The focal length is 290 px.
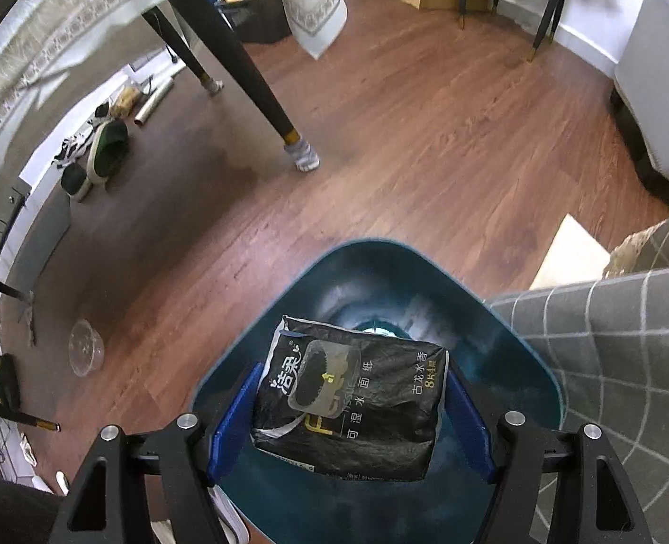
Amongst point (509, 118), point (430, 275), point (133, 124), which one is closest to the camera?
point (430, 275)

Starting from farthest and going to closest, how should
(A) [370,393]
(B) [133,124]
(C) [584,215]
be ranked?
(B) [133,124] → (C) [584,215] → (A) [370,393]

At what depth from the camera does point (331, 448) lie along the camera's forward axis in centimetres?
8.7

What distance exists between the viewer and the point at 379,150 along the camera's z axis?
57.5 centimetres

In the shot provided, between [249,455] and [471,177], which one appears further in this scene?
[471,177]

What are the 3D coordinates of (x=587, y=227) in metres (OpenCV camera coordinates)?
(0.545, -0.104, 0.447)

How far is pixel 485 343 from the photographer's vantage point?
7.90 inches

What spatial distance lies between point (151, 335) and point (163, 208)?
0.31m

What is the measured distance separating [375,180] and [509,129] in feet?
1.25

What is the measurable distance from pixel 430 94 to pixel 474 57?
324 millimetres

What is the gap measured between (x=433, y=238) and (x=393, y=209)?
9.1cm

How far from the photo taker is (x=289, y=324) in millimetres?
119

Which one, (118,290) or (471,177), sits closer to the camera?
(471,177)

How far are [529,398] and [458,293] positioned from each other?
0.11 metres

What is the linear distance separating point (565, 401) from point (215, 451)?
0.713ft

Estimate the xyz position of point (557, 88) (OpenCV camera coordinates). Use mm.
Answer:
(717, -621, 597)

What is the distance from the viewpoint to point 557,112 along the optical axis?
1.838 ft

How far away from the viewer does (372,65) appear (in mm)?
695

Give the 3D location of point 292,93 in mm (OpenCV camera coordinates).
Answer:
(-121, -492, 691)

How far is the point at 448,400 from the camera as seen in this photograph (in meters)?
0.10

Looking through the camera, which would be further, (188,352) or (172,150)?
(172,150)

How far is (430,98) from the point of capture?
61.5 cm

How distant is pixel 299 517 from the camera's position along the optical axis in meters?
0.18
